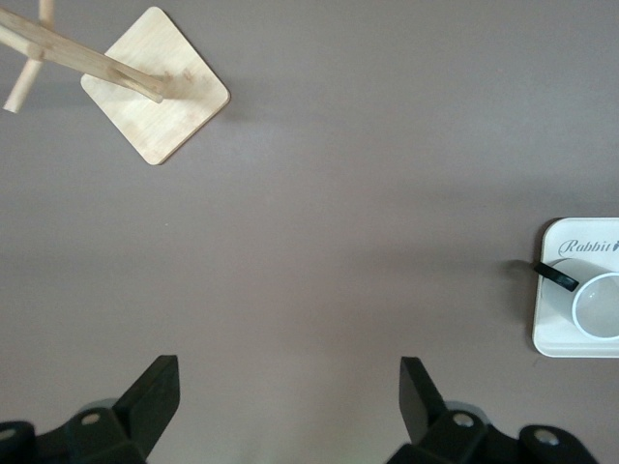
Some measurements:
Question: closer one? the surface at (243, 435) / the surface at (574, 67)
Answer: The surface at (574, 67)

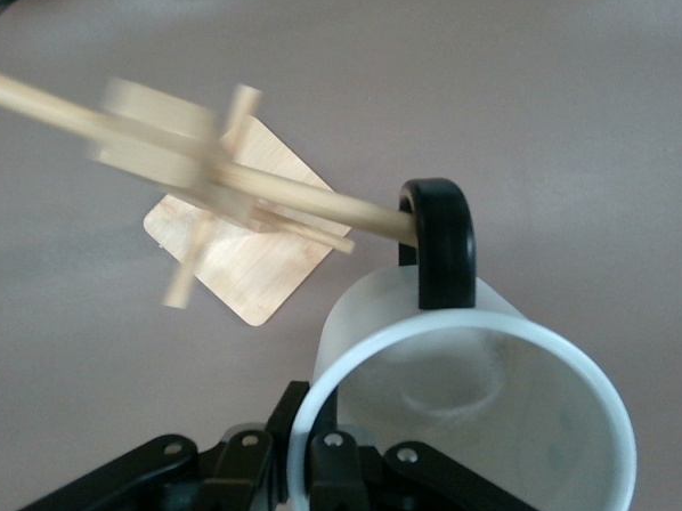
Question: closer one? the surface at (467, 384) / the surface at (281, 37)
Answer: The surface at (467, 384)

